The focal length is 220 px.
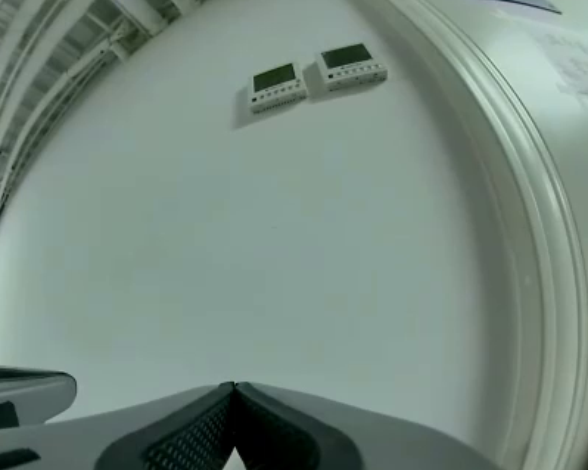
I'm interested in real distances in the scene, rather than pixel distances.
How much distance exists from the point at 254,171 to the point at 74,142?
0.916 meters

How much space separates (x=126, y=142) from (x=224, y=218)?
0.407 metres

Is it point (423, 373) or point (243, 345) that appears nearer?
point (423, 373)

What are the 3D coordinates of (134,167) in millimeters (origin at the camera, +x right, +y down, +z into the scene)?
(-321, -156, 386)

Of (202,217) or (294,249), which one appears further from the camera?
(202,217)

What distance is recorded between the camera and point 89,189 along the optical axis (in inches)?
17.04

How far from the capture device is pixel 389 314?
20.8cm

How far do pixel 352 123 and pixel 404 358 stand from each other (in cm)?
27.3

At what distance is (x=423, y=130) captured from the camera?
0.854 feet

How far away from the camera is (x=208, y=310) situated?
24.7cm

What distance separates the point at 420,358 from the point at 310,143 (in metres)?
0.269

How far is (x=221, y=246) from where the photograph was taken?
27.0cm

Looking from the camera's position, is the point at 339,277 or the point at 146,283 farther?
the point at 146,283

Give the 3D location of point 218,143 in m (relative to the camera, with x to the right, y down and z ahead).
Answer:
(-0.111, -0.147, 0.330)

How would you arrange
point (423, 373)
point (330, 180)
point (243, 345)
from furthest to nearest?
1. point (330, 180)
2. point (243, 345)
3. point (423, 373)

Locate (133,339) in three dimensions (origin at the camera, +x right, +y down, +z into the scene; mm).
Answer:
(-244, 161, 260)

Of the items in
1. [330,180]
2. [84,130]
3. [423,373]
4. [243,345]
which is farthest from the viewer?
[84,130]

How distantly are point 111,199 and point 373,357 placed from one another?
1.780 feet

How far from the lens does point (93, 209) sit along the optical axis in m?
0.396

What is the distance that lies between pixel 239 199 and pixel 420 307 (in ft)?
0.783

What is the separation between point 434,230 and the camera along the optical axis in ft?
0.735

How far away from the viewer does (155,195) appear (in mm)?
336

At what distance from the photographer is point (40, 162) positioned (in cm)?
78.5
